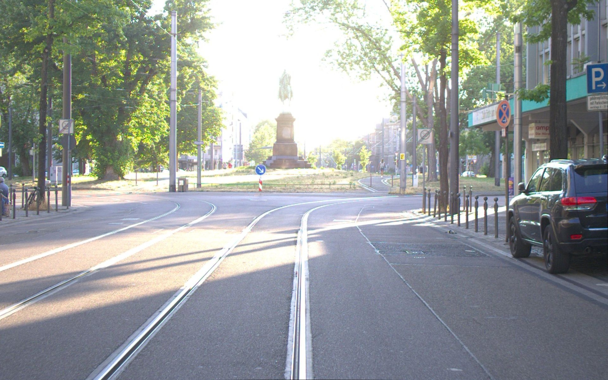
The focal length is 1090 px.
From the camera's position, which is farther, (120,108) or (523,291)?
(120,108)

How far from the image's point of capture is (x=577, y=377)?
8.36m

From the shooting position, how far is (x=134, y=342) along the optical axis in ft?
31.7

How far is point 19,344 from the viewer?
377 inches

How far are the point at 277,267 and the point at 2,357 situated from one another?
337 inches

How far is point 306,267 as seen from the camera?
17.4 metres

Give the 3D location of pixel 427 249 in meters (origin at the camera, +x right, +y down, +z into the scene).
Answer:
(2.45, 1.24, 21.21)

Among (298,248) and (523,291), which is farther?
(298,248)

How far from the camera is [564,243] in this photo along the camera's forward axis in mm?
16702

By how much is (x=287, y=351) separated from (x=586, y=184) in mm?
8485

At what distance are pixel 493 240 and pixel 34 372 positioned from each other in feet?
57.4

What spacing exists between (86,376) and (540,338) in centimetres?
443

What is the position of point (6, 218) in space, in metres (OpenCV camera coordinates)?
(-8.95, 0.97, 32.90)

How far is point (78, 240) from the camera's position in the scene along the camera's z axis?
2314 cm

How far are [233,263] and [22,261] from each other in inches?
136

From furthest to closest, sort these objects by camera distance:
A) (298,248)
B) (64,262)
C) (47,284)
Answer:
(298,248) → (64,262) → (47,284)

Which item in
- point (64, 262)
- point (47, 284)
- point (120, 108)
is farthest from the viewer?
point (120, 108)

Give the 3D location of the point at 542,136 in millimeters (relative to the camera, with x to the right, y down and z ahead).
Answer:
(8339, -1712, 37557)

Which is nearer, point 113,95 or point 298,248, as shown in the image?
point 298,248

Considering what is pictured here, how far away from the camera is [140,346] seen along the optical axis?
941cm

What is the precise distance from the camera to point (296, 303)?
12.7 meters

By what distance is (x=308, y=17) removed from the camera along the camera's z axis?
7613 centimetres

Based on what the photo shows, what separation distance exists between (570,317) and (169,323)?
171 inches
